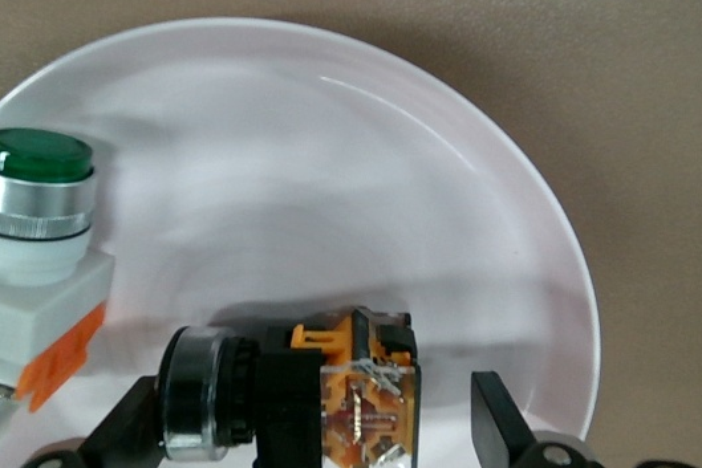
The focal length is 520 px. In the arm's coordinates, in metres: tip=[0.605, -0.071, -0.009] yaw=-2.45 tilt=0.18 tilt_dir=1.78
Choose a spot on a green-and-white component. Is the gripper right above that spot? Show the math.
Green-and-white component: at (20, 261)
Going straight down, the gripper lands at: (319, 382)
Error right in the picture: about -0.066 m
Error up in the picture: about 0.055 m
Picture right, in the arm's axes = (cos(yaw), sin(yaw)) = (cos(-2.45), sin(-2.45)) = (-0.770, -0.638)
Picture up, in the arm's axes = (-sin(yaw), cos(yaw)) = (0.638, -0.770)
Move = error right * picture right + error up * picture up = -0.066 * (-0.770, -0.638) + 0.055 * (0.638, -0.770) = (0.086, 0.000) m
Target = tip + move = (0.605, -0.071) + (0.086, 0.000) = (0.691, -0.071) m
Distance to move = sqrt(0.086^2 + 0.000^2) = 0.086 m
Lined up (within 0.02 m)? 0.086 >= 0.02, so no
